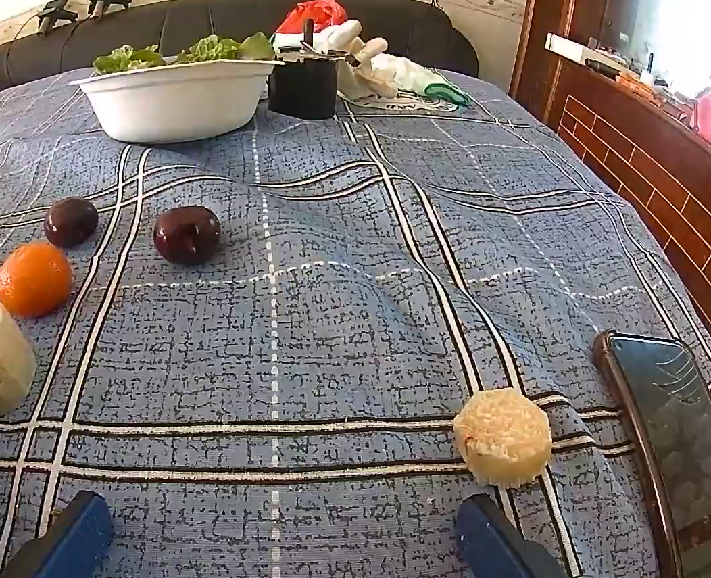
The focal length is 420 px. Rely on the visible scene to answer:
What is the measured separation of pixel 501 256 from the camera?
7.32 inches

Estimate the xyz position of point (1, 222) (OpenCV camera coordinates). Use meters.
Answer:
(-0.215, -0.056, 0.189)

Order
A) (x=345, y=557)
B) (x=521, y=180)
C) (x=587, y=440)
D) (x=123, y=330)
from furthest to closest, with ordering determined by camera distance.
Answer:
(x=521, y=180), (x=123, y=330), (x=587, y=440), (x=345, y=557)

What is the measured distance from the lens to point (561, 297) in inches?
6.99

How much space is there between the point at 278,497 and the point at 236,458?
18 millimetres

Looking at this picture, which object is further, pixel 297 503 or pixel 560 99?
pixel 560 99

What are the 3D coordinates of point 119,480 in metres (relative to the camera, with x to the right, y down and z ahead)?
(-0.068, 0.054, 0.097)

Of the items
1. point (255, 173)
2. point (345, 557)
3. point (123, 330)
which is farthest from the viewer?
point (255, 173)

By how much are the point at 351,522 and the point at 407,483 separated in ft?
0.069

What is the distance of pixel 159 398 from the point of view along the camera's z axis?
12.1 cm

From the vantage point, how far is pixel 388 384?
5.34 inches

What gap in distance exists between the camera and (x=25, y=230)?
7.23 inches

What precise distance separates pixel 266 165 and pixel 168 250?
4.13 inches

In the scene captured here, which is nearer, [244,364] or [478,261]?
[244,364]

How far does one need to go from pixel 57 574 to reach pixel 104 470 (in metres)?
0.050

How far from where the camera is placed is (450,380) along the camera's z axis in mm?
139

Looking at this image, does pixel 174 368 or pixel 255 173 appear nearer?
pixel 174 368

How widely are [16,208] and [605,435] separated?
1.118ft

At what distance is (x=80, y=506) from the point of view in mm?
73

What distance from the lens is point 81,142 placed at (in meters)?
0.238

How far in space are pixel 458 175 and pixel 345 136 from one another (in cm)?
8.2

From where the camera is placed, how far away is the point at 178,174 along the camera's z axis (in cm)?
20.8

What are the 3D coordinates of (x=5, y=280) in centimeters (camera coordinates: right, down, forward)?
(-14.2, -1.2, 12.7)
